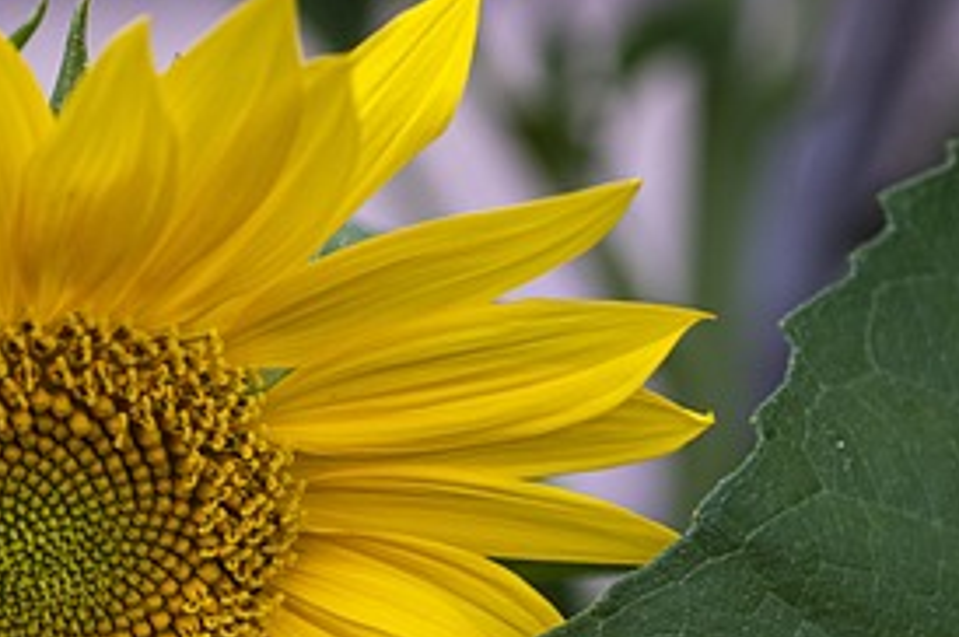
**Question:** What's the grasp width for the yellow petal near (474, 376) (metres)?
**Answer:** 0.014

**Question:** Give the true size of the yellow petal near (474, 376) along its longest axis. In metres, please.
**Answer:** 0.047

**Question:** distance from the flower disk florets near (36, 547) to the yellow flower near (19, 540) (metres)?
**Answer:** 0.002

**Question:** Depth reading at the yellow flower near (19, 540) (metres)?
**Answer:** 0.500

